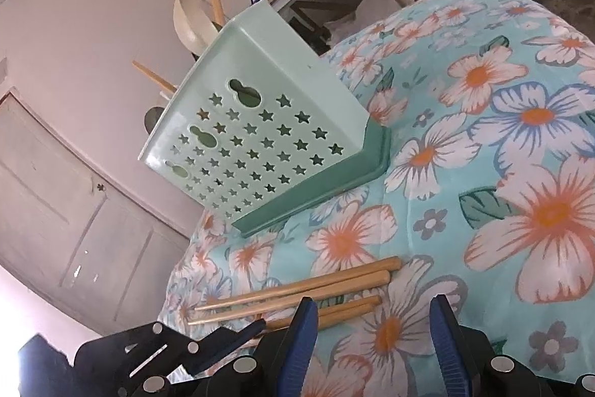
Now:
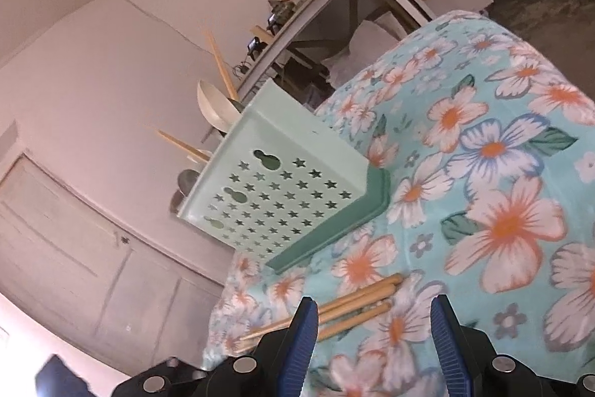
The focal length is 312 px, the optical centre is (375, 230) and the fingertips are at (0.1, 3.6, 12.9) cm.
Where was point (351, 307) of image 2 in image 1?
[328, 293]
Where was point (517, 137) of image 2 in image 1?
[570, 106]
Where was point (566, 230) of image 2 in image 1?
out of view
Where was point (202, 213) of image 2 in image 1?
[164, 156]
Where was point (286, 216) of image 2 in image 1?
[260, 168]
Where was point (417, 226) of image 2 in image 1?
[426, 198]
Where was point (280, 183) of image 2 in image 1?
[257, 126]
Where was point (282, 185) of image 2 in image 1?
[260, 129]
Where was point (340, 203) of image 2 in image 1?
[328, 159]
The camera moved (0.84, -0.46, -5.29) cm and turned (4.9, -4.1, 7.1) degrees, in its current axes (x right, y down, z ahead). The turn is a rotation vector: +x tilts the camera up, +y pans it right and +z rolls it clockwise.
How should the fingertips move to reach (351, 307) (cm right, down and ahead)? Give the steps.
Same point in image 1: (328, 293)
Lens distortion: too large to triangulate
Estimated depth ≈ 22.1 cm
Right of the camera ≈ -1.7 cm
Down from the camera ≈ 5.7 cm
From the fingertips = (right, down, depth) − fingertips = (-1.7, 5.7, 22.1) − (0.1, 3.6, 12.9) = (-1.8, 2.1, 9.2) cm
If I closed now, would that point be between the fingertips? no
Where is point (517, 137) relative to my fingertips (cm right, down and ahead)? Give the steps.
Same point in image 1: (570, 106)
Lens distortion: too large to triangulate
Estimated depth ≈ 17.6 cm
Right of the camera ≈ 9.0 cm
Down from the camera ≈ -5.9 cm
From the fingertips = (right, down, depth) − fingertips = (9.0, -5.9, 17.6) − (0.1, 3.6, 12.9) = (8.9, -9.5, 4.7) cm
If I closed now, would that point be between the fingertips? no
